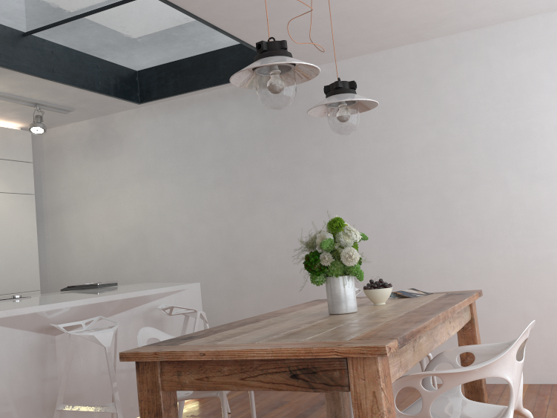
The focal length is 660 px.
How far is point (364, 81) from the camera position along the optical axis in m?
5.13

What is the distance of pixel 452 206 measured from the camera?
4835 millimetres

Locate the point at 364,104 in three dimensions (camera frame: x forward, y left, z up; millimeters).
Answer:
(3495, -455, 555)

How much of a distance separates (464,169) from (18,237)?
13.0ft

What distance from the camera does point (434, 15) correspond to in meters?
4.40

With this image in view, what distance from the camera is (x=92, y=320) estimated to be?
3.89m

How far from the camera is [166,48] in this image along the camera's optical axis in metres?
5.37

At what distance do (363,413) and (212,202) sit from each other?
3.84 m

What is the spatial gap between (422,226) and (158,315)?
6.65 feet

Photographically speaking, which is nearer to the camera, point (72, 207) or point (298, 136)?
point (298, 136)

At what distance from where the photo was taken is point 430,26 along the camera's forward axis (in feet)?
15.2

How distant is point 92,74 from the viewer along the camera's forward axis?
5303mm

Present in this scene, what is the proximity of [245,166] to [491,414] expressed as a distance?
3.43 metres

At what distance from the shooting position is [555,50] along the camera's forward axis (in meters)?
4.57

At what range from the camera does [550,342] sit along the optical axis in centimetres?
455

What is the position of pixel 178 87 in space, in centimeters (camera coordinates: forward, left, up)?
(569, 88, 107)

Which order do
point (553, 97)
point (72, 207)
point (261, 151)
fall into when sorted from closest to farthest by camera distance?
point (553, 97)
point (261, 151)
point (72, 207)

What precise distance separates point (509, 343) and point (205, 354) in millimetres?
1193

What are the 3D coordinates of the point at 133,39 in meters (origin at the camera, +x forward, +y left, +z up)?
(5.07, 1.14, 1.33)

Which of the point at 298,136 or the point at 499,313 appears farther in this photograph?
the point at 298,136

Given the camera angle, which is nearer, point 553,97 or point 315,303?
point 315,303

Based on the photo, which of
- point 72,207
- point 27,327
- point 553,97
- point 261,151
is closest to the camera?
point 27,327

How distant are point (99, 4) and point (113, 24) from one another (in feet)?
1.28
